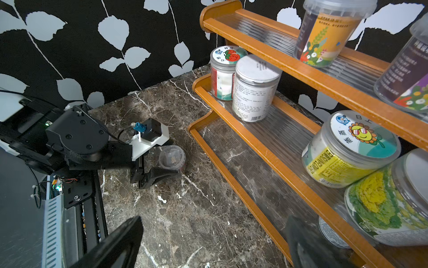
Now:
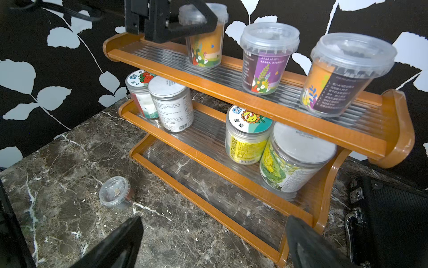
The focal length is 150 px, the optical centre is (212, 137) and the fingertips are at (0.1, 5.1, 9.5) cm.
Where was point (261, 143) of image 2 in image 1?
[365, 171]
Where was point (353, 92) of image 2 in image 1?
out of view
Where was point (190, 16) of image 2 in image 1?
out of view
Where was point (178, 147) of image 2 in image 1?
[247, 139]
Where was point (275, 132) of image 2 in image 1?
[408, 167]
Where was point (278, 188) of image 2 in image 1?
[369, 232]
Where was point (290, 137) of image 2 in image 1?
out of view
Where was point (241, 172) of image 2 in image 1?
[318, 192]
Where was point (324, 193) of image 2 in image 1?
out of view
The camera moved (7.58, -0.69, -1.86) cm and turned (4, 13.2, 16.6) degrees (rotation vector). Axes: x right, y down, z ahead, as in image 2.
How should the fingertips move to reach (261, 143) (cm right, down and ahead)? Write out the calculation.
In image 1: (365, 171)
Lens distortion: small
Corrected for the turn = (365, 171) rotated by (-4, -13.2, -16.6) degrees = (312, 142)
Parallax in x = 312 - 261 = 51 px
Pixels from centre = 312 - 212 = 100 px
Depth = (focal length * move right - pixels from centre * move ahead) / parallax = (150 * 7.58 - 100 * (-1.86)) / 51 = (1137 - (-186)) / 51 = 1323 / 51 = 25.9 cm
Right of the camera = (x - centre x) * depth / focal length = (261 - 212) * 25.9 / 150 = 8.5 cm
Down from the camera = (y - centre y) * depth / focal length = (143 - 137) * 25.9 / 150 = 1.0 cm
Offset = (right, down, depth) - fingertips = (8.5, 1.0, 25.9) - (0.1, 5.1, 9.5) = (8.4, -4.1, 16.4) cm
Between the fingers? no
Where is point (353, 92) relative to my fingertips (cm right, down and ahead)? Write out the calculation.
In image 1: out of view, so can't triangulate
Depth ≈ 15.5 cm
Right of the camera ≈ 14.6 cm
Down from the camera ≈ -4.4 cm
Offset = (right, down, depth) - fingertips = (14.6, -4.4, 15.5) - (0.1, 5.1, 9.5) = (14.5, -9.5, 6.0) cm
Between the fingers? no
